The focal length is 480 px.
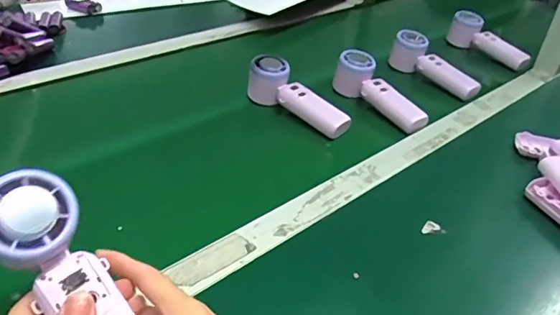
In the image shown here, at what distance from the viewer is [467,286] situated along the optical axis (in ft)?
1.54

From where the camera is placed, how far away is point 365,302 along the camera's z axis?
434 mm

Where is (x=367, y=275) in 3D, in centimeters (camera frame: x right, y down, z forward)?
(8.2, 11.1, 45.4)

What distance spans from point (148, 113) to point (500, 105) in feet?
2.00

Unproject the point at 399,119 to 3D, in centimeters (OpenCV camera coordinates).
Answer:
(16.6, -5.2, 67.3)

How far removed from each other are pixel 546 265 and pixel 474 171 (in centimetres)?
12.8

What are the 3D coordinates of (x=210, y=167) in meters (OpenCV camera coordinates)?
(-0.128, 0.019, 0.881)

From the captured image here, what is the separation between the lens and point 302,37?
3.637ft

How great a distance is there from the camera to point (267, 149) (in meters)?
0.83

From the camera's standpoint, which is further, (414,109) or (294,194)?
(294,194)

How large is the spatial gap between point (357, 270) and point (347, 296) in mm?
30

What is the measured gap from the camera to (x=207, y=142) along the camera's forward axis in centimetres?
87.4

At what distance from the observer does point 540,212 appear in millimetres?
555

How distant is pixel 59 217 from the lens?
0.984 ft

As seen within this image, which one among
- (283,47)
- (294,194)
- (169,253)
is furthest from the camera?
(283,47)

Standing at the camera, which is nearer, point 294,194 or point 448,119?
point 448,119

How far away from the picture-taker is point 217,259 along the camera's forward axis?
454mm

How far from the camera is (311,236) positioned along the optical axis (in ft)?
1.63

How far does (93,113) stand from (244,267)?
0.59m

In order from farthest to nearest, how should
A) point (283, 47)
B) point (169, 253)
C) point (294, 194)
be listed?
point (283, 47)
point (169, 253)
point (294, 194)

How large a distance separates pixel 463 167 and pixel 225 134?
42.9 cm

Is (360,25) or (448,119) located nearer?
(448,119)

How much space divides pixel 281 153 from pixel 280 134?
33mm
